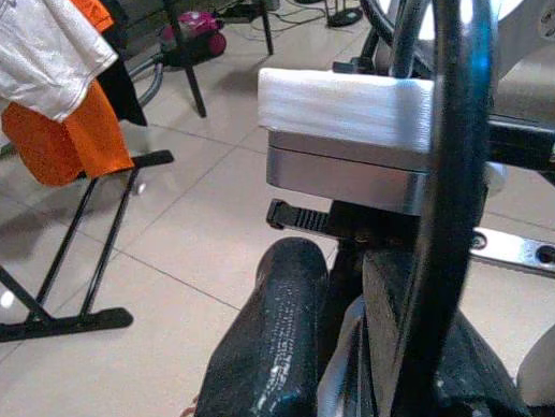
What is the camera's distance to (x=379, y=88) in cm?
9.0

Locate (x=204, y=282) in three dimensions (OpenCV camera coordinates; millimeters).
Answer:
(-183, 186, 1114)

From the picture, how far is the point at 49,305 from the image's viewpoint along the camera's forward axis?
1.144 meters

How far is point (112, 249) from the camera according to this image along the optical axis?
1249mm

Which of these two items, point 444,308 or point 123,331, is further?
point 123,331

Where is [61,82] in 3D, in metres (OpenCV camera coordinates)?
(-0.489, -0.286, 1.030)

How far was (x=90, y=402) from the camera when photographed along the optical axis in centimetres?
94.9

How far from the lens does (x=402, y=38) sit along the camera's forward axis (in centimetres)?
8.2

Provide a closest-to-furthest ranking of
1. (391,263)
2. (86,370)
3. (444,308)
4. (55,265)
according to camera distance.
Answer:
1. (444,308)
2. (391,263)
3. (86,370)
4. (55,265)

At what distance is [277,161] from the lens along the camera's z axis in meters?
0.113

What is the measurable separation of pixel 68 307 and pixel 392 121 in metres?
1.207

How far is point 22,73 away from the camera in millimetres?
991

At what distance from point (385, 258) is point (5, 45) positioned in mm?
1114

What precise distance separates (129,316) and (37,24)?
682 mm

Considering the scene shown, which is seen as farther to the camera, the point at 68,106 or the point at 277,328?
the point at 68,106

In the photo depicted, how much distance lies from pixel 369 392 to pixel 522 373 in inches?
19.46

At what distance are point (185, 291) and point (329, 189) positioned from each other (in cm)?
104.4

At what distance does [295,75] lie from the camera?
0.098 m

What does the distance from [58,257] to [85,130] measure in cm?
35.6

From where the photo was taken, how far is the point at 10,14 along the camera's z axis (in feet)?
3.138

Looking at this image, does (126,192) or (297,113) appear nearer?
(297,113)

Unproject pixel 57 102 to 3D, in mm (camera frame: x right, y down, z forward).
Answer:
(-502, -241, 1037)

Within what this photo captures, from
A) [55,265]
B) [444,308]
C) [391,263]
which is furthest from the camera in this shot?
[55,265]
